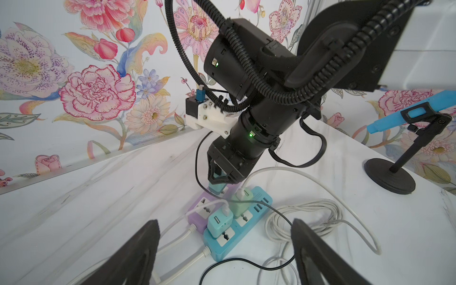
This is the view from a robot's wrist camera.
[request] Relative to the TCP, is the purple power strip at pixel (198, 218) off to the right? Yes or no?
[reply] No
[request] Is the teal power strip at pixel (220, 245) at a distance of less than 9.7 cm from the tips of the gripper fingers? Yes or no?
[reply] No
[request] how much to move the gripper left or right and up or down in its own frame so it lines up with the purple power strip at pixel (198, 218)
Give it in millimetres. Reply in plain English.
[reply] The alignment correction needed for the purple power strip at pixel (198, 218) in gripper coordinates is 52 mm left and 177 mm down.
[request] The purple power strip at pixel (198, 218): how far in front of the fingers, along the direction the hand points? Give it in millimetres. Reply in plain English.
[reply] The approach-axis offset between the TCP and the purple power strip at pixel (198, 218) is 147 mm.
